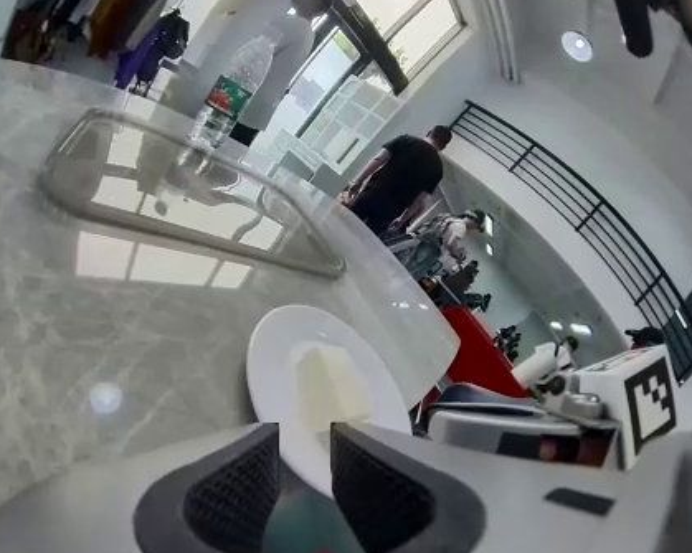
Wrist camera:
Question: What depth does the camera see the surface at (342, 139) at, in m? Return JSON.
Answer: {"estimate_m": 2.984}

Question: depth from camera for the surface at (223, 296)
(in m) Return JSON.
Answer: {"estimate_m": 0.163}

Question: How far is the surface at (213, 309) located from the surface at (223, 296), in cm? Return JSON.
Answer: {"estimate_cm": 1.7}

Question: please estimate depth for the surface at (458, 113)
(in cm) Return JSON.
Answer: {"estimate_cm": 459.4}

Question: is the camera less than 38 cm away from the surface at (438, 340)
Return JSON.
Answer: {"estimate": false}

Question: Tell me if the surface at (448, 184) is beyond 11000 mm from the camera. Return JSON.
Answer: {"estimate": false}

